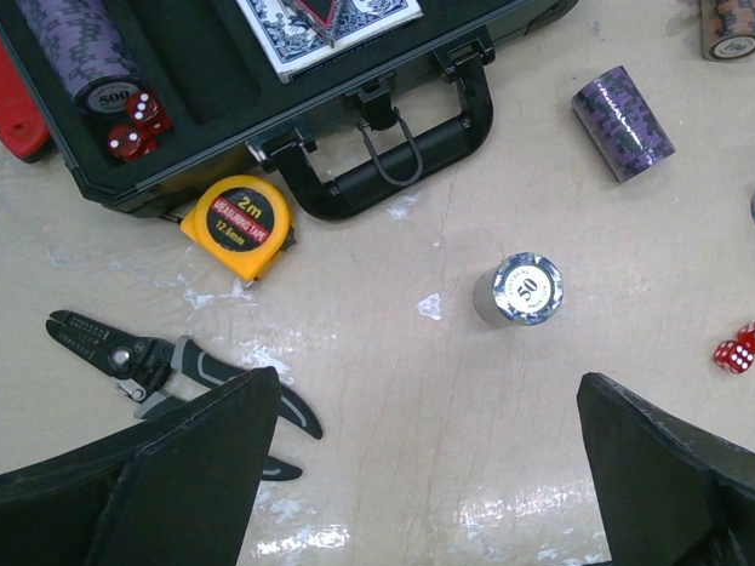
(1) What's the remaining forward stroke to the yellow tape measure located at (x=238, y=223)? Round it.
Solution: 16 centimeters.
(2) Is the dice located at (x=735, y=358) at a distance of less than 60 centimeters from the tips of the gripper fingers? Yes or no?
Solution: Yes.
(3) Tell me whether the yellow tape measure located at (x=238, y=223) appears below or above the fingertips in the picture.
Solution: Above.
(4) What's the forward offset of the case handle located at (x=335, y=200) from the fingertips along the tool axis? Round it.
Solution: 18 centimeters.
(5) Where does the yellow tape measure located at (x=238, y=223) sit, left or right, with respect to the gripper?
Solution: Left.
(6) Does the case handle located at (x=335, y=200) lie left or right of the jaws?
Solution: Left.
